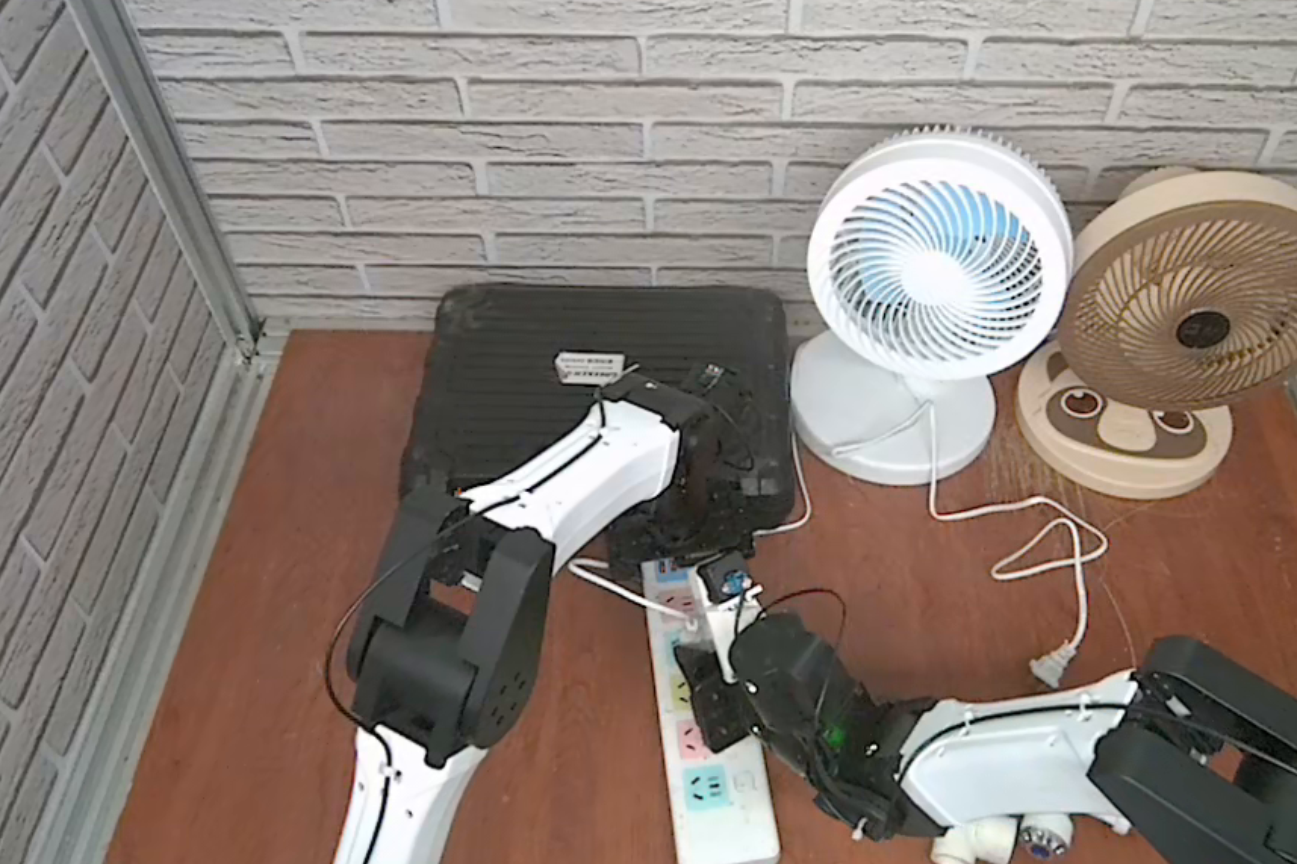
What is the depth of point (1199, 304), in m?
0.923
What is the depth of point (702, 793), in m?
0.865
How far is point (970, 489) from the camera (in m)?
1.098
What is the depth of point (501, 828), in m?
0.883
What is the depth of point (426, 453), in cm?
102.3
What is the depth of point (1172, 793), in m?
0.497
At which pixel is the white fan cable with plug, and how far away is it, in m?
(1054, 672), 0.943 m
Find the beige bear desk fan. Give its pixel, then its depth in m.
(1194, 297), 0.920 m
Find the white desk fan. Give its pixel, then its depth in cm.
(934, 283), 93.8 cm
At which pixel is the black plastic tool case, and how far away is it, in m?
(504, 365), 1.088 m
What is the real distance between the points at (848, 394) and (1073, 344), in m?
0.232
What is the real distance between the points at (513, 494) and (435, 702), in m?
0.123
